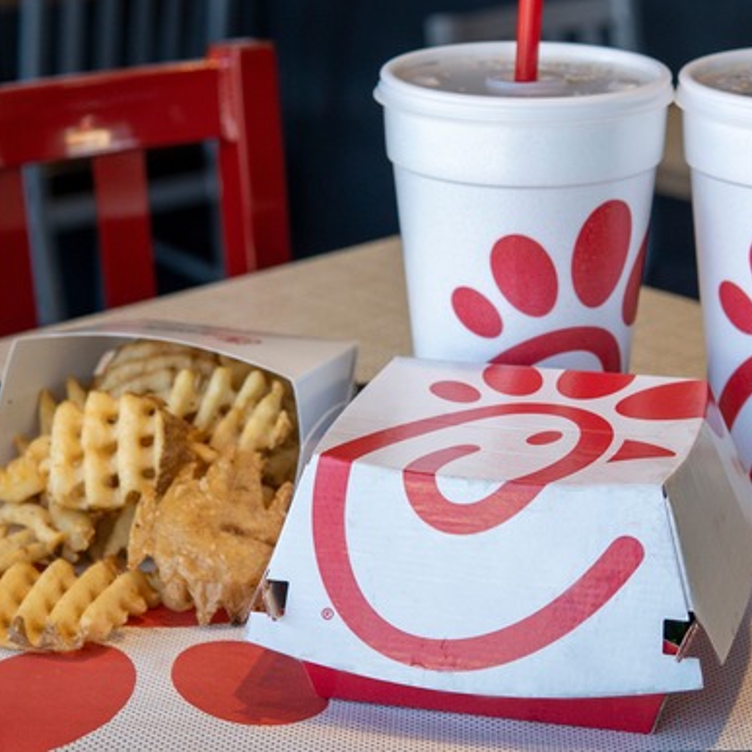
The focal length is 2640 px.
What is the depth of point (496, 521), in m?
0.758
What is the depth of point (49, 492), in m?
0.884
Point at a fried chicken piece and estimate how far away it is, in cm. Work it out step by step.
Location: (212, 535)
Edges: (173, 607), (255, 453)
Apparent size = √((255 - 173)² + (607 - 453)²) = 174 px
Actual size ≈ 5.5 cm
Depth = focal length · actual size / apparent size = 2640 · 5.5 / 174 = 83.4 cm
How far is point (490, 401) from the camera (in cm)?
81.9
